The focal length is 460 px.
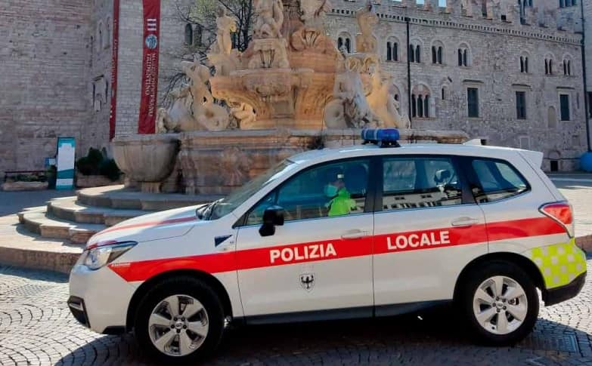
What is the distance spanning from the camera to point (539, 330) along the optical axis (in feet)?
12.7

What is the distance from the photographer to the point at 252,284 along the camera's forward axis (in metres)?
3.29

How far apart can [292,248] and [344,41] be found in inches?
1427

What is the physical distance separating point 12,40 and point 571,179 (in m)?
38.3

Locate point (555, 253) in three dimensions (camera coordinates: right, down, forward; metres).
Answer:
(2.02, 0.55, 3.60)

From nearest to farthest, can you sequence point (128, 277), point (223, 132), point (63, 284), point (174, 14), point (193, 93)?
point (128, 277)
point (63, 284)
point (223, 132)
point (193, 93)
point (174, 14)

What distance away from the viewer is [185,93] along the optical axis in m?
10.5

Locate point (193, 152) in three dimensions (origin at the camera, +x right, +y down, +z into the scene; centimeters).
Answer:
(-182, -55, 816)

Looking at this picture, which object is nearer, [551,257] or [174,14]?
[551,257]

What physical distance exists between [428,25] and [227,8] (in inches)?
775

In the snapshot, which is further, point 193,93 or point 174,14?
point 174,14

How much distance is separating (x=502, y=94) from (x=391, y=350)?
43.5m

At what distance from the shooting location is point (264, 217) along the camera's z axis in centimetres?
327

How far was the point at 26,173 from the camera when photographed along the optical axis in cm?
2956

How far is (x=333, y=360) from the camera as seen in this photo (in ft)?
10.9

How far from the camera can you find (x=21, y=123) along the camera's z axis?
32.8 metres

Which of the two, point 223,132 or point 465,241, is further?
point 223,132

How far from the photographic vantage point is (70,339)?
12.6 feet

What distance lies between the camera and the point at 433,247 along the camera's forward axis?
136 inches

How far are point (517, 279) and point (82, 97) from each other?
120 ft

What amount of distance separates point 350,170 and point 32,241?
573 cm

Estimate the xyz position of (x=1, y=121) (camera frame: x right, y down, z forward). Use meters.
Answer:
(-20.74, -4.37, 32.53)

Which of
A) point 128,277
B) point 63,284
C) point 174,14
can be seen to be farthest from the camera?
point 174,14
